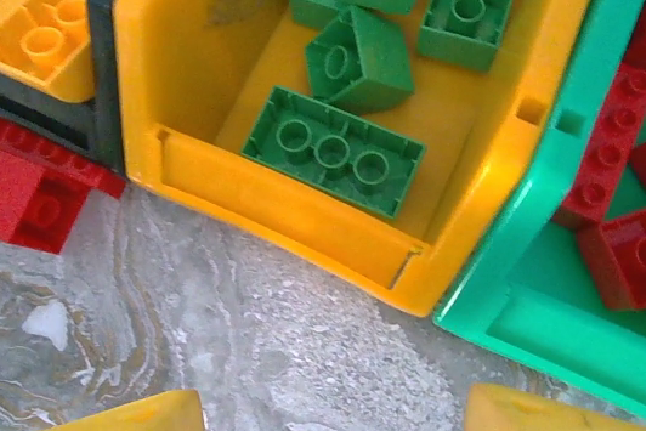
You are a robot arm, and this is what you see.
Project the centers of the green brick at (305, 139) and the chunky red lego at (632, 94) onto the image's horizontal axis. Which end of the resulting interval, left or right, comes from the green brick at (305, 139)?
left

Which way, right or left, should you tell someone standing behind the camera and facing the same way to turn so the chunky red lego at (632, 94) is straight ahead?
right

